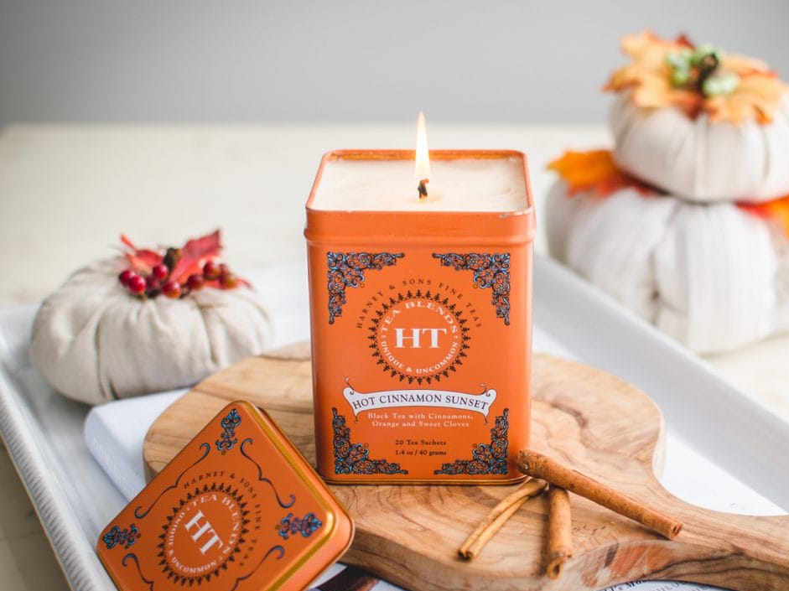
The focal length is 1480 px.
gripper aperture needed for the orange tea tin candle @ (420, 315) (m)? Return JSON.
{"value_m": 0.073}

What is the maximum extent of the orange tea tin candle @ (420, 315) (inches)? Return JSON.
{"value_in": 4.3}

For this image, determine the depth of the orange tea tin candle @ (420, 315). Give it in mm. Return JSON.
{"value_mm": 493}

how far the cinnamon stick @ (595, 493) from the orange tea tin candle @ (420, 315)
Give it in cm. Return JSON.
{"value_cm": 8.5}

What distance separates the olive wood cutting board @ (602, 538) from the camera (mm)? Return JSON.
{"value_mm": 489}

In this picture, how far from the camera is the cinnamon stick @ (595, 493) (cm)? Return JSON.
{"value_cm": 50.1}

